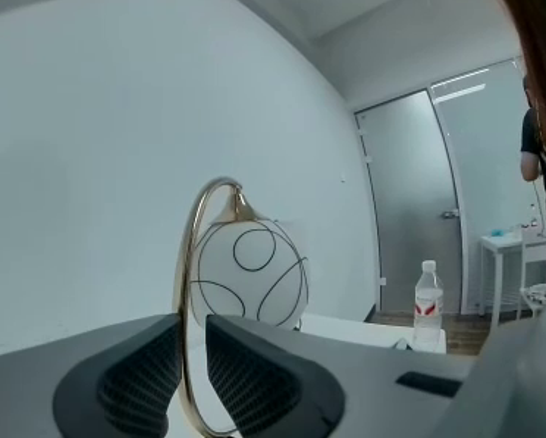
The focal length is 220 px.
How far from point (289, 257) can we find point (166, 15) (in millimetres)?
979

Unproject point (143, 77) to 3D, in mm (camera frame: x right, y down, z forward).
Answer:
(-360, -431, 504)

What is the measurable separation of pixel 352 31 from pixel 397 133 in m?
1.322

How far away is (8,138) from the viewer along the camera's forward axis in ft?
0.731

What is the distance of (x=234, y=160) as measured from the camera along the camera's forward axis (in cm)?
79.8

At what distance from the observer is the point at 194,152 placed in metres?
0.647

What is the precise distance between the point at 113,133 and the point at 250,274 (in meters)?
0.522

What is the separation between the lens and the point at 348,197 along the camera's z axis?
190.6cm

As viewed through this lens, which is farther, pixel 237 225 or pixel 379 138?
pixel 379 138

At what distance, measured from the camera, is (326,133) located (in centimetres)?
168.8

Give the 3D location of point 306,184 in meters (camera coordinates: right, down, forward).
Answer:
(0.186, -0.188, 1.261)

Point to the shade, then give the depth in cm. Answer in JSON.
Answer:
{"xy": [247, 266], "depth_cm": 17.6}

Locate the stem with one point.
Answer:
(187, 266)

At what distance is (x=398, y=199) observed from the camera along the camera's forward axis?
247.1 cm

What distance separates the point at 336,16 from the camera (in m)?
2.112

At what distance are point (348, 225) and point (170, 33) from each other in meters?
1.713

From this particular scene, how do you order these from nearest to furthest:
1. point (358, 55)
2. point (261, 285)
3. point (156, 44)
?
point (261, 285) → point (156, 44) → point (358, 55)

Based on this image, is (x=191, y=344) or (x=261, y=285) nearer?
(x=261, y=285)

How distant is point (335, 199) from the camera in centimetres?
163.2
